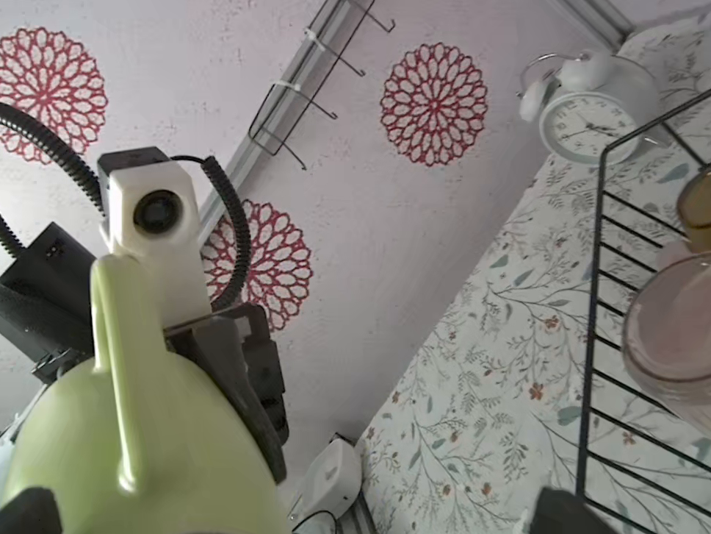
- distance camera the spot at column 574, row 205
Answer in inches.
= 25.5
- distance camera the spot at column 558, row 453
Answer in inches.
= 19.1
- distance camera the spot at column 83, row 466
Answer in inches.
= 4.1
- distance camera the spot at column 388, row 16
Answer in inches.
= 28.1
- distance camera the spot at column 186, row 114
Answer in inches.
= 26.6
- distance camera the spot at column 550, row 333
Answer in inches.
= 22.4
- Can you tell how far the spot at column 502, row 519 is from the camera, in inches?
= 19.5
